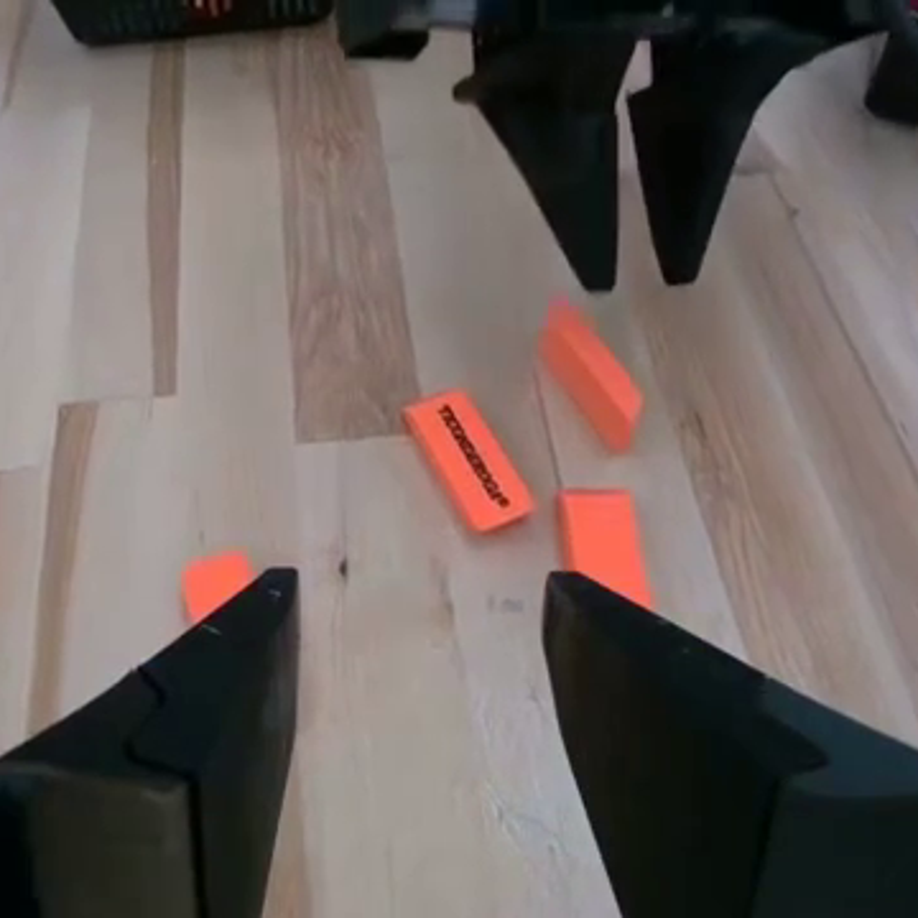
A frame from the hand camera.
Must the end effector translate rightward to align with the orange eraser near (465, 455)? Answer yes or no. Yes.
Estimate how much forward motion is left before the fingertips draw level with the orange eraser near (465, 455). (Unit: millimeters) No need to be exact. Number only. 166
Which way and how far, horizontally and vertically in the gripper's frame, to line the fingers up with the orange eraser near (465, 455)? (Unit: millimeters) right: 29, down: 39
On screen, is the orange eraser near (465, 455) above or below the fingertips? Above.
